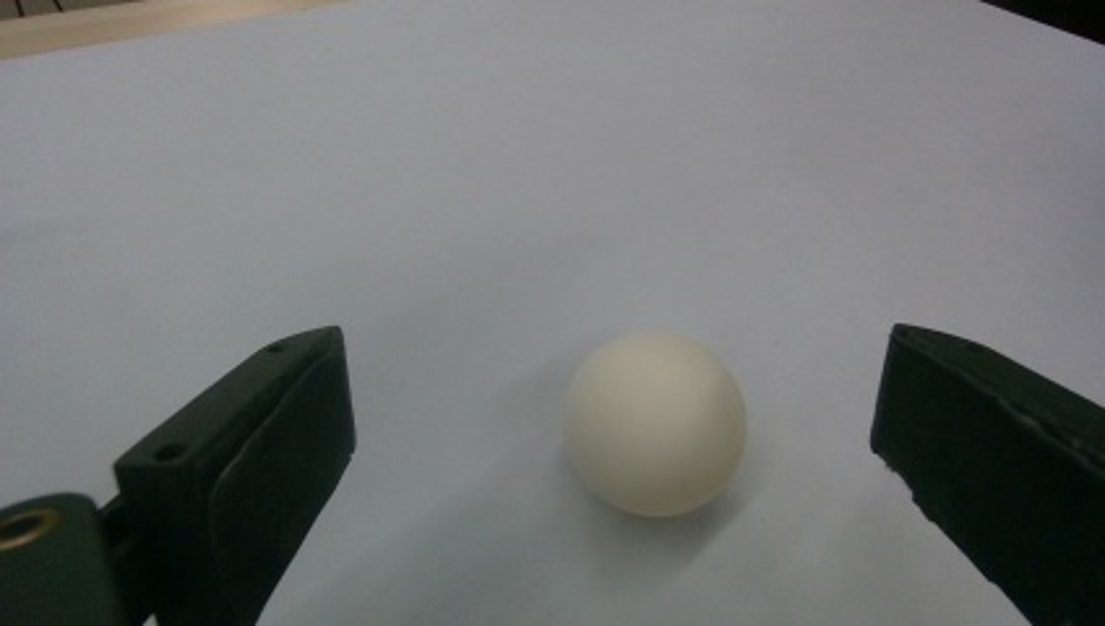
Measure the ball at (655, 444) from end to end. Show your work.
Actual size ≈ 3.8 cm
Endpoints: (655, 335), (655, 517)
Apparent size = 517 - 335 = 182 px
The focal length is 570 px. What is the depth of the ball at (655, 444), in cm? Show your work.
Depth = focal length × actual size / apparent size = 570 × 3.8 / 182 = 11.9 cm
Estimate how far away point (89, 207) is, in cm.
18.6
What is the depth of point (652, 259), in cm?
19.2
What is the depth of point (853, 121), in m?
0.262
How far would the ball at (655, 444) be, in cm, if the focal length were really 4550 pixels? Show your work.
Depth = focal length × actual size / apparent size = 4550 × 3.8 / 182 = 95.0 cm
